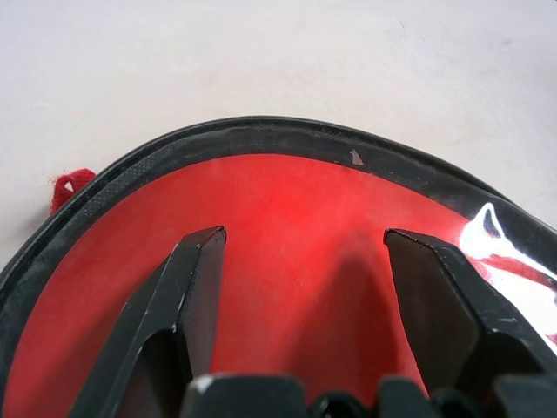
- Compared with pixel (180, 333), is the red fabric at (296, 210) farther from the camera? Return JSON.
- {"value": true}
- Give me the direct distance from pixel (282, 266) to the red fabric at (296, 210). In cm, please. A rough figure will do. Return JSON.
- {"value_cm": 2}
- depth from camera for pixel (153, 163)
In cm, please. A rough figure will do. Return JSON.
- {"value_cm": 12}
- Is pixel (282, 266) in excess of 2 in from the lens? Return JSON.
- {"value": true}
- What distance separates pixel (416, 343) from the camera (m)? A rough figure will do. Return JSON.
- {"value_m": 0.08}
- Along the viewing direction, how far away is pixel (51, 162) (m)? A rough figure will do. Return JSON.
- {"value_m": 0.13}
